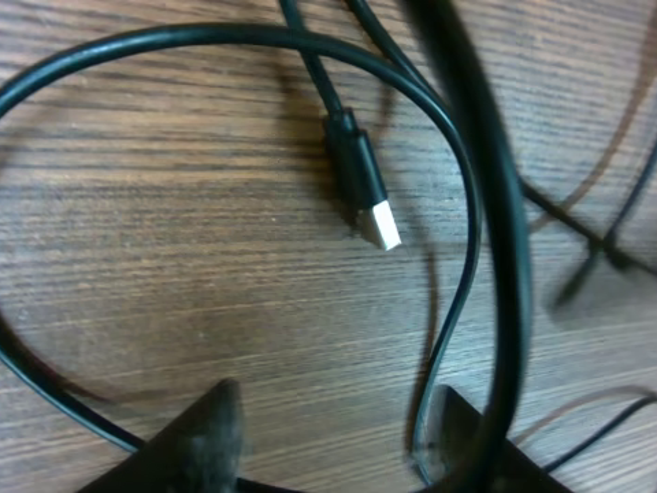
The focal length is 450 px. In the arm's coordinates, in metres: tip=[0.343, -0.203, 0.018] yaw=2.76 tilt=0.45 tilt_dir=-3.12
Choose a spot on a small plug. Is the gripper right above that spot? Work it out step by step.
Small plug: pixel (348, 144)
Spot straight below the gripper: (293, 340)
Gap right in the picture: about 0.012 m
Gap up in the picture: about 0.053 m
Picture right, in the arm's axes = (cos(yaw), sin(yaw)) = (cos(2.76), sin(2.76)) = (-0.928, 0.372)
Picture up, in the arm's axes = (-sin(yaw), cos(yaw)) = (-0.372, -0.928)
Move = gap right * picture right + gap up * picture up = 0.012 * (-0.928, 0.372) + 0.053 * (-0.372, -0.928) = (-0.031, -0.045) m
New position = tip + move = (0.343, -0.203) + (-0.031, -0.045) = (0.312, -0.248) m
Distance to move = sqrt((-0.031)^2 + (-0.045)^2) = 0.055 m
Lined up (within 0.02 m)? 0.055 >= 0.02, so no
